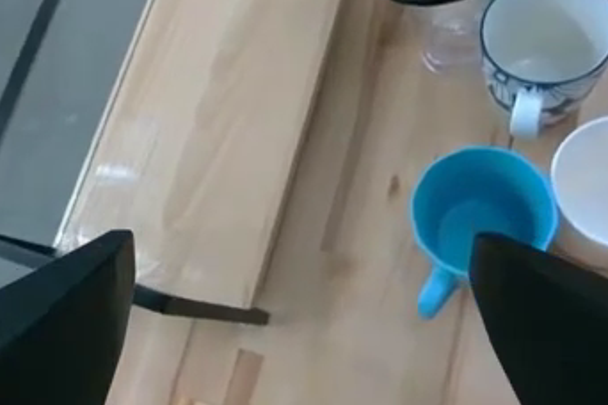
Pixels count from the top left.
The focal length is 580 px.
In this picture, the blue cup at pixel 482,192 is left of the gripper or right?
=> right
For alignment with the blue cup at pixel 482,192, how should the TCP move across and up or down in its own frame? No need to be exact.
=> right: 6 in / down: 5 in
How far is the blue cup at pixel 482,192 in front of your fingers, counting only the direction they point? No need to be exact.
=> around 12 in
